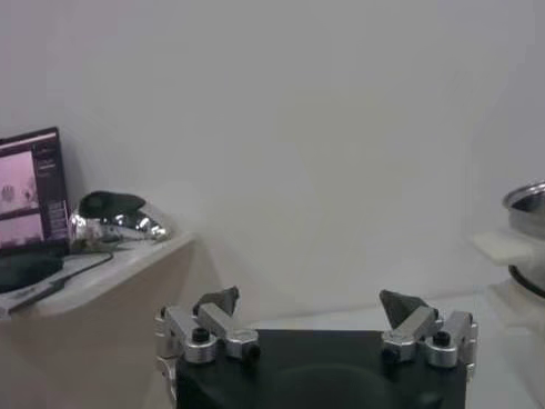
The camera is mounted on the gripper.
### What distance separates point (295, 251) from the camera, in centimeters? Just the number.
72

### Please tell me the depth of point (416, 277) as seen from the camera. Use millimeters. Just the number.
678

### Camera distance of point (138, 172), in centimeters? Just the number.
78

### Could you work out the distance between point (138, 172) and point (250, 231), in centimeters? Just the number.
27

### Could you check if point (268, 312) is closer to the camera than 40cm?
no

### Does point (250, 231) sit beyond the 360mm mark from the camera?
yes

